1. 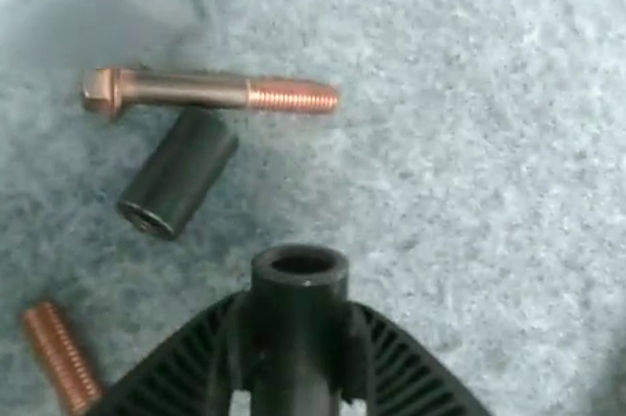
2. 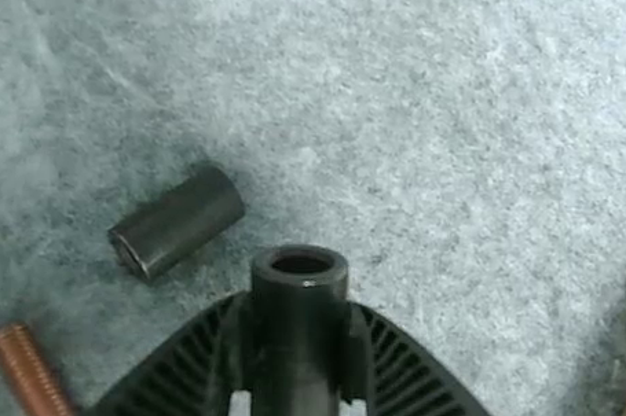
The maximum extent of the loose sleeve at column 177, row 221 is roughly 3.6 cm.
